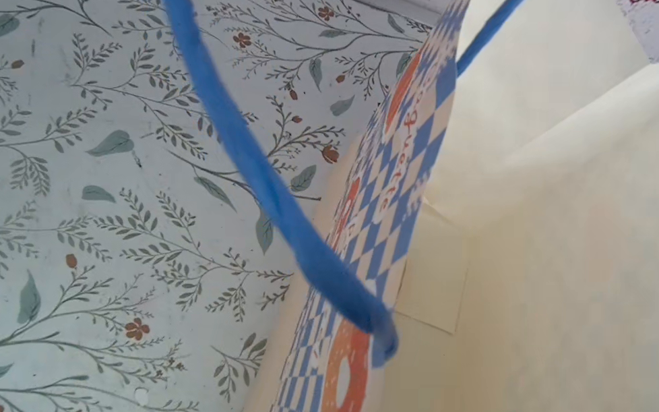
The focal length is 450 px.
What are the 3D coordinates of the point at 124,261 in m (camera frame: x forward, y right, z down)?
(0.349, -0.146, 0.037)

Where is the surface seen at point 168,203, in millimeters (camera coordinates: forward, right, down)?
(369, -122, -2)

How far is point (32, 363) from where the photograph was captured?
31.8cm

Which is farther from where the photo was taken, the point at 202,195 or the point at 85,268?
the point at 202,195

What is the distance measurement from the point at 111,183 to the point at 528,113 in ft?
0.986

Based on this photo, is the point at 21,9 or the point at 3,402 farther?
the point at 21,9

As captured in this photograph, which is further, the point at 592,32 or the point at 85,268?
the point at 85,268

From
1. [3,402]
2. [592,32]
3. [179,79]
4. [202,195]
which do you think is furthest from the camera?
[179,79]

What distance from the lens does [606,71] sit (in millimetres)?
205

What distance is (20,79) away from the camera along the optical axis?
0.371 metres

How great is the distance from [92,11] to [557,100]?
373 millimetres

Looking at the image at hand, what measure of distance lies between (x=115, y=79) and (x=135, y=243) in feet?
0.427

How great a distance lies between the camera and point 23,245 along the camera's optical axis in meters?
0.338

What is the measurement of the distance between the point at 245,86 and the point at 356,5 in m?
0.155

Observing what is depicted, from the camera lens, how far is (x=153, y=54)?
1.325ft

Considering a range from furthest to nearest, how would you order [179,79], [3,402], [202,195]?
1. [179,79]
2. [202,195]
3. [3,402]

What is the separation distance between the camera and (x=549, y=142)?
24.8 centimetres

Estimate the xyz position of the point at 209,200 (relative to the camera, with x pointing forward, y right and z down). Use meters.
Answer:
(0.378, -0.094, -0.004)

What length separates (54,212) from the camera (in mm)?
349

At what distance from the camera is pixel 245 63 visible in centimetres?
42.3

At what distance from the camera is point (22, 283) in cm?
33.0

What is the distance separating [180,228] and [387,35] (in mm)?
277

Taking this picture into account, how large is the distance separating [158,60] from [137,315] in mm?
199
